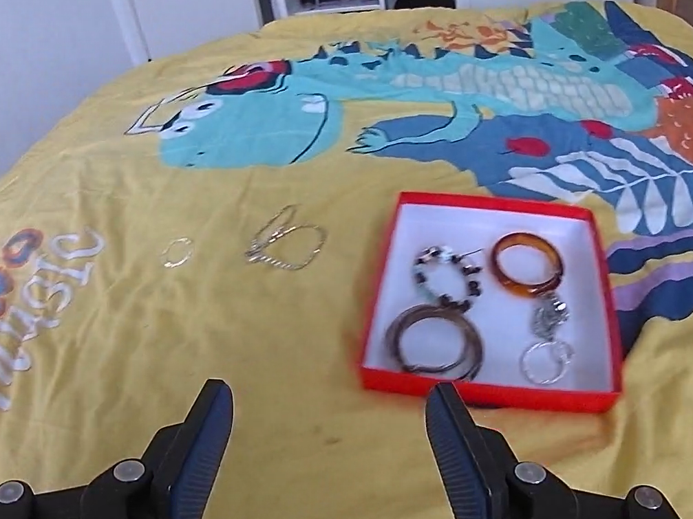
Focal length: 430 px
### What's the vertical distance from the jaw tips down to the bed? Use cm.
The tips are 17.7 cm up.

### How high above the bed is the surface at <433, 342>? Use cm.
Its height is 0.0 cm.

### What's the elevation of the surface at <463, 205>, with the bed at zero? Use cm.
Its height is 2.2 cm.

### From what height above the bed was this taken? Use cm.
The camera is at 29.7 cm.

